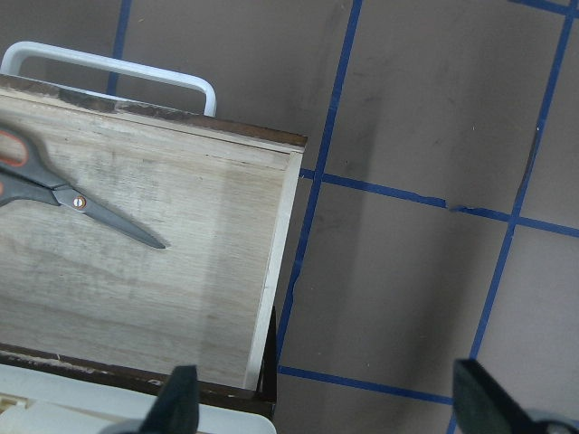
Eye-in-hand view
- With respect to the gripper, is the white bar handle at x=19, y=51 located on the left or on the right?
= left
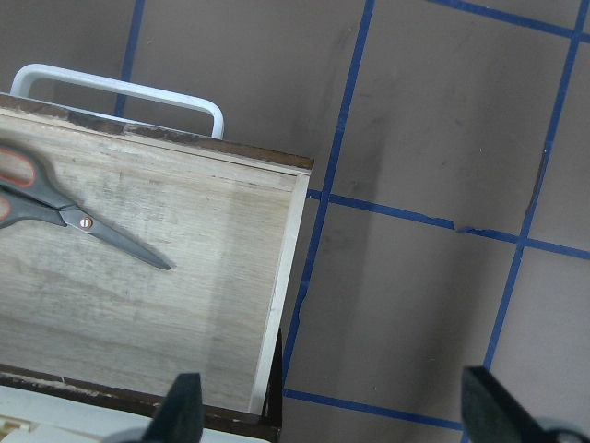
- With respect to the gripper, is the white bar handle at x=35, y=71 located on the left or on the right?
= left
